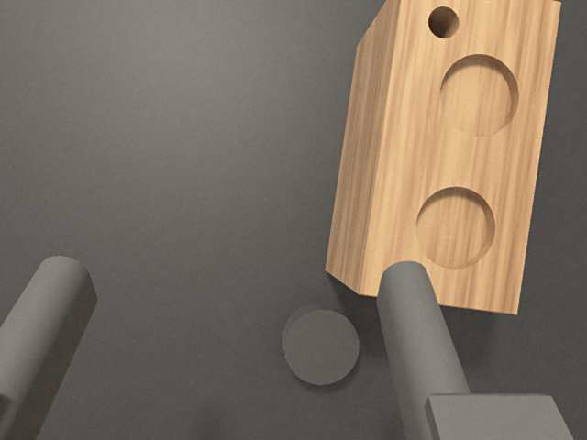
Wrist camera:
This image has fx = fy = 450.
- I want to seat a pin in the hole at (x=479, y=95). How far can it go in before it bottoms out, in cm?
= 0.6
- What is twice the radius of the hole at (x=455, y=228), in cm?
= 3.3
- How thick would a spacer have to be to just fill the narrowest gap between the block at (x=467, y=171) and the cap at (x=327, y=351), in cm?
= 1.9
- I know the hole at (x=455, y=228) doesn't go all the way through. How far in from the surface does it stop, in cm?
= 0.7
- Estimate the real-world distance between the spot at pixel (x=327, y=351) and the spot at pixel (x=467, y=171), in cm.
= 11.8
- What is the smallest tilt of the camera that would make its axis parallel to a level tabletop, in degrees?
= 84
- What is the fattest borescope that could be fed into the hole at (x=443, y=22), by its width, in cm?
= 1.3
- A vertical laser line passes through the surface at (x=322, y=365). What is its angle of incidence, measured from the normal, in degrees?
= 0
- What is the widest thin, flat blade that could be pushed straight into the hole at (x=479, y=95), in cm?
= 3.3
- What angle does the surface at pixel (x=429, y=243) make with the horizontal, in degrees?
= 0
